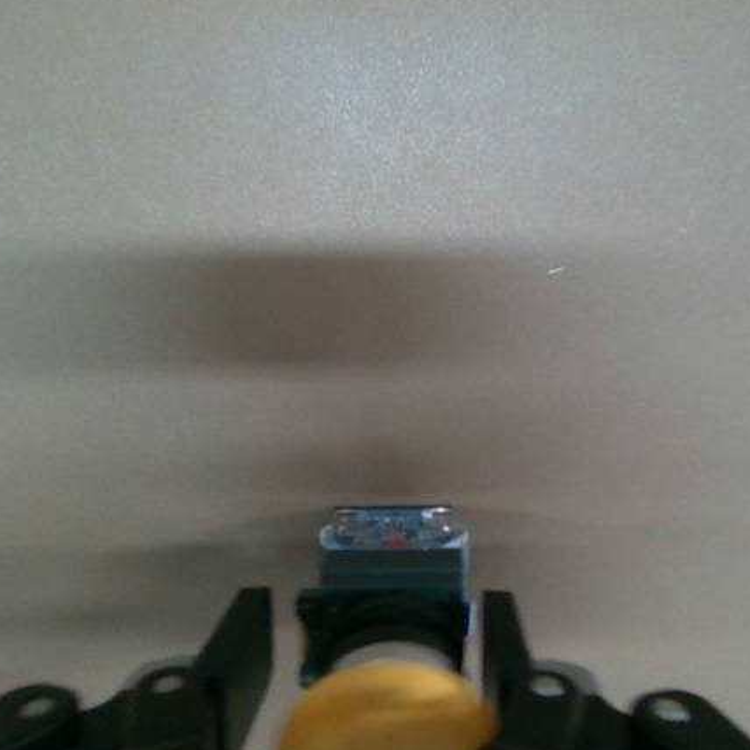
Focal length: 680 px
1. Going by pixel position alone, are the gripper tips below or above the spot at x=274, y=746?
above
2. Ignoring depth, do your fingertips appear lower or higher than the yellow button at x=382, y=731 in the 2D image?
higher
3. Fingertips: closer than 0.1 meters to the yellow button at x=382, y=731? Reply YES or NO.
YES
